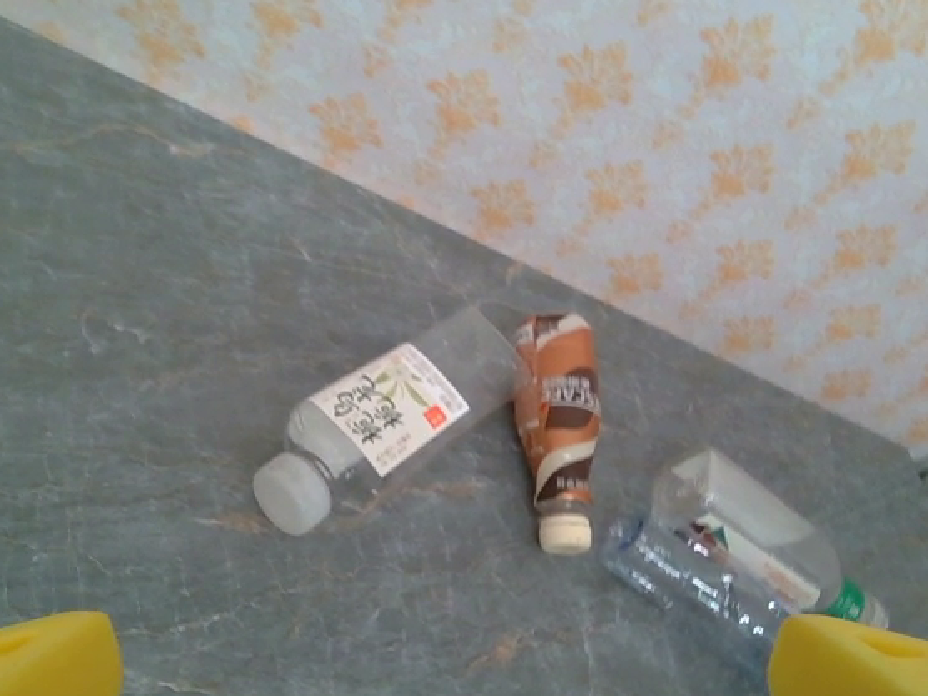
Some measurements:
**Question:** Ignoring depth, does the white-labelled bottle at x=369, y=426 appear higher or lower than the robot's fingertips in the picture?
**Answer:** In the picture, the white-labelled bottle at x=369, y=426 appears higher than the robot's fingertips.

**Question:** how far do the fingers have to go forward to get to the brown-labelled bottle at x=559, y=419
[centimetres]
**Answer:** It's 31.4 centimetres.

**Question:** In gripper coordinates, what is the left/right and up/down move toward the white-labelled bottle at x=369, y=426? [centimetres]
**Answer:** The in-plane displacement from the gripper axis to the white-labelled bottle at x=369, y=426 amounts to 4.0 centimetres left and 9.3 centimetres down.

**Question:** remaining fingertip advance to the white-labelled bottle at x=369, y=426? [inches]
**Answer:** 9.5 inches forward.

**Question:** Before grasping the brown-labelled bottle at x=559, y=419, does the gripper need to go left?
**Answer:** no

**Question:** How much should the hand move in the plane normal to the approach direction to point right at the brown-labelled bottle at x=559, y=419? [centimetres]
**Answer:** It's 7.5 centimetres right and 12.6 centimetres down in the gripper's frame.

